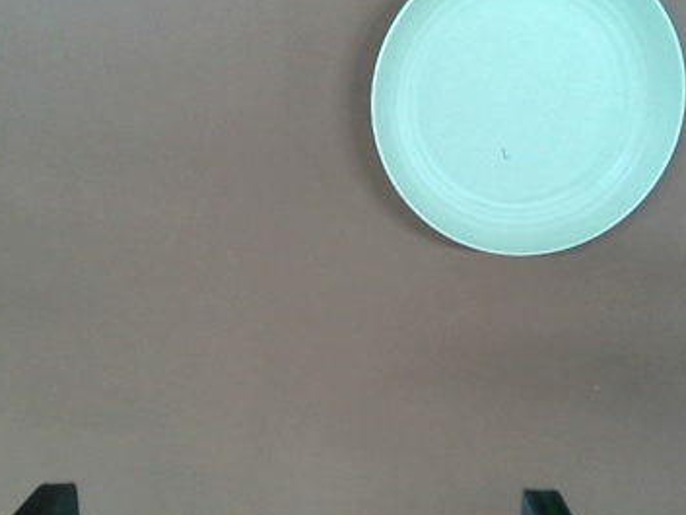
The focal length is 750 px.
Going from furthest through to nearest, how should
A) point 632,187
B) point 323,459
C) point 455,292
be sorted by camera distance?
point 323,459 → point 455,292 → point 632,187

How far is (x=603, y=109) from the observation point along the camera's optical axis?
0.55 metres

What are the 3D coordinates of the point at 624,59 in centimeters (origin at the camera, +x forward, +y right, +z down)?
(53.9, 20.6, -14.5)

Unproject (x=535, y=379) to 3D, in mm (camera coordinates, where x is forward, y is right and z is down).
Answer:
(613, 157, 99)

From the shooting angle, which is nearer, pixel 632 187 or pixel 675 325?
pixel 632 187

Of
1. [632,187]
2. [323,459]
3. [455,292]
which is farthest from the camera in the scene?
[323,459]

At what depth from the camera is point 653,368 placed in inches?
23.87

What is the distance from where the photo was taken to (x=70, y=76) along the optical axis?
0.56 m

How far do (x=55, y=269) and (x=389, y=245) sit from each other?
0.875 ft

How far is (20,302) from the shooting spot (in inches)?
24.08

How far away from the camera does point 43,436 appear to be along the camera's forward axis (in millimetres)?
642

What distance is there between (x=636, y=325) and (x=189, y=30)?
415 mm

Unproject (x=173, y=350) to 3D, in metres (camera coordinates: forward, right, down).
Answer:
(0.618, -0.137, 0.076)

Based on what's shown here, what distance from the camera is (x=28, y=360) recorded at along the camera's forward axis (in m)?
0.62

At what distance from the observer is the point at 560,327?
60.0cm

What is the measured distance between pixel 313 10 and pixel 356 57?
0.150 feet

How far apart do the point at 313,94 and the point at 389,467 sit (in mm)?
315

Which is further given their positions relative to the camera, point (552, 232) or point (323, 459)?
point (323, 459)

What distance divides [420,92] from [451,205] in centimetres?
8.7

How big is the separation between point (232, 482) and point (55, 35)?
0.39 meters

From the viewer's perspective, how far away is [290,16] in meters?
0.55

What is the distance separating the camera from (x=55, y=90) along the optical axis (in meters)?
0.57
